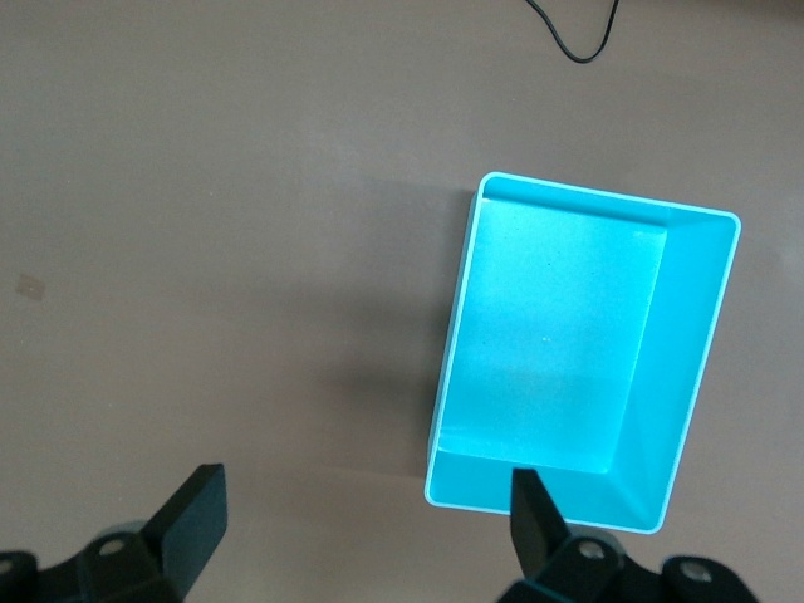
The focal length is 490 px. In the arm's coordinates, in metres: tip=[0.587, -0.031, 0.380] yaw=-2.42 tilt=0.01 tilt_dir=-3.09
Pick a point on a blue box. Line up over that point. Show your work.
Blue box: at (591, 292)
Spot straight below the gripper: (388, 315)
Error right in the image ≈ 0.225 m
Error up in the image ≈ 0.023 m
Image right, in the arm's axes = (cos(yaw), sin(yaw)) = (cos(-2.42), sin(-2.42)) = (-0.751, -0.661)
Image up, in the arm's axes = (-sin(yaw), cos(yaw)) = (0.661, -0.751)
Move = error right × image right + error up × image up = 0.225 × (-0.751, -0.661) + 0.023 × (0.661, -0.751) = (-0.154, -0.166) m
Goal = tip + move = (0.587, -0.031) + (-0.154, -0.166) = (0.433, -0.197) m
Distance to move = √((-0.154)² + (-0.166)²) = 0.226 m
Lined up already (within 0.02 m)? 0.226 ≥ 0.02, so no
